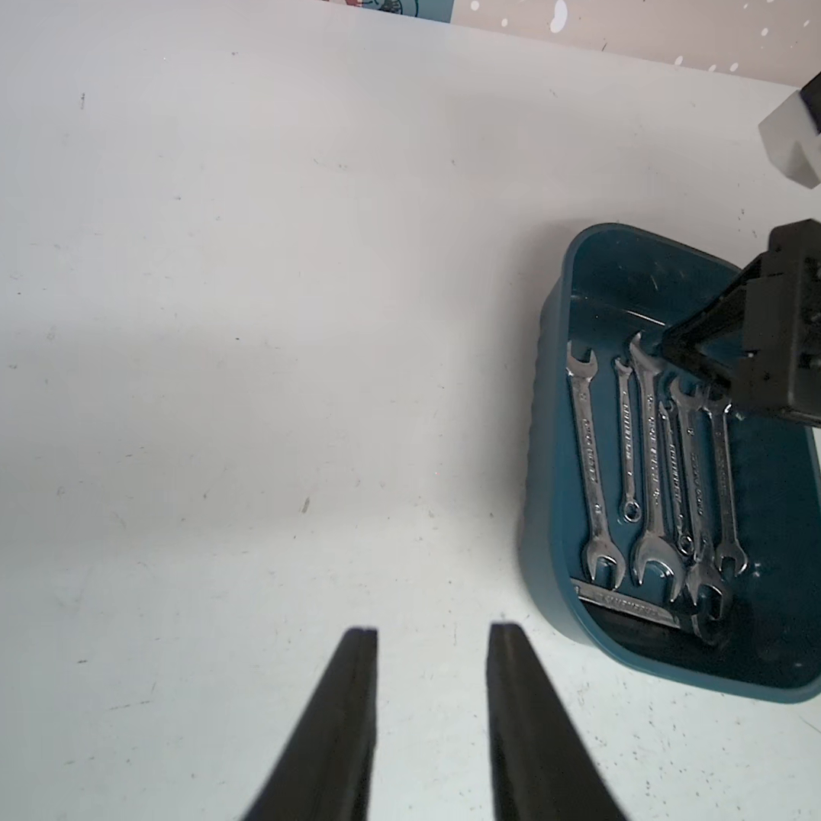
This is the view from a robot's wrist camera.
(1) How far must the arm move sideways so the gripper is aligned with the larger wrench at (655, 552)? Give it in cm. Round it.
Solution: 13 right
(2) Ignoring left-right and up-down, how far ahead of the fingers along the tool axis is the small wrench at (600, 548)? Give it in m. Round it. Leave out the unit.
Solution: 0.16
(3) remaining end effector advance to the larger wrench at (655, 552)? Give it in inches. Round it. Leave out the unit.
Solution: 7
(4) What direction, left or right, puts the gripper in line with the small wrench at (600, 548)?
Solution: right
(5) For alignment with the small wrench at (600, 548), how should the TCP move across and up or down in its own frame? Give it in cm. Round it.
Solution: 9 right / 14 down
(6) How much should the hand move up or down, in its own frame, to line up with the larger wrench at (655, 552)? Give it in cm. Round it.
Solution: 15 down
